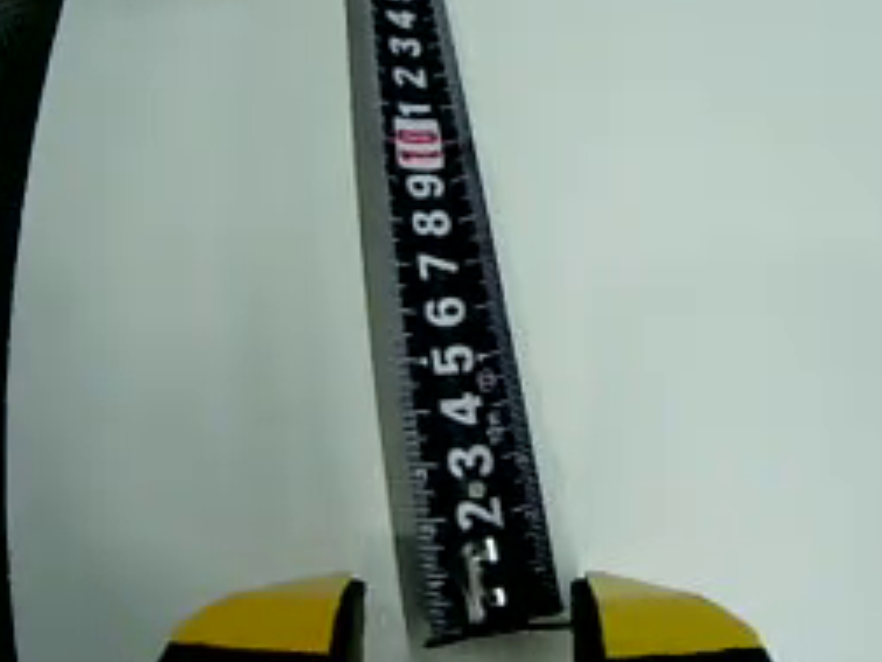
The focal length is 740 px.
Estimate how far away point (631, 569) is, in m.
0.13
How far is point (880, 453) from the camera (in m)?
0.14
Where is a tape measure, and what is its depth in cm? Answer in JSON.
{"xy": [467, 478], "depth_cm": 13.1}
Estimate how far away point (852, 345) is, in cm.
15.2
